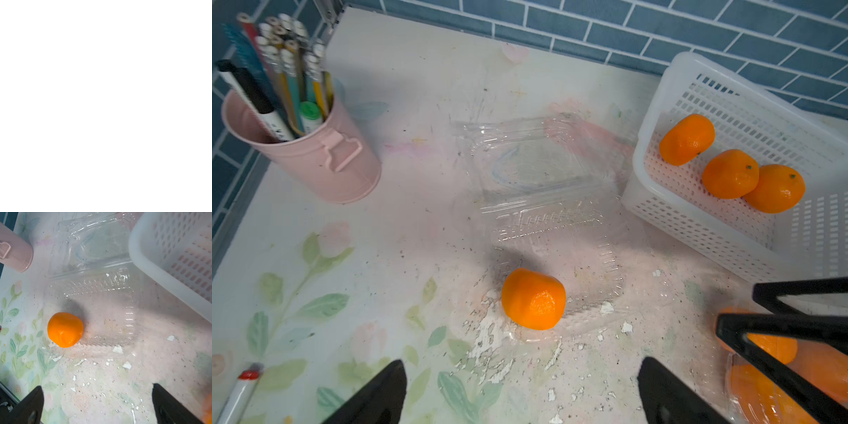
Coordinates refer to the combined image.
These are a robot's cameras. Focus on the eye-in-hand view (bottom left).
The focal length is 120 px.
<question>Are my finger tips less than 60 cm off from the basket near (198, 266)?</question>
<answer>Yes.</answer>
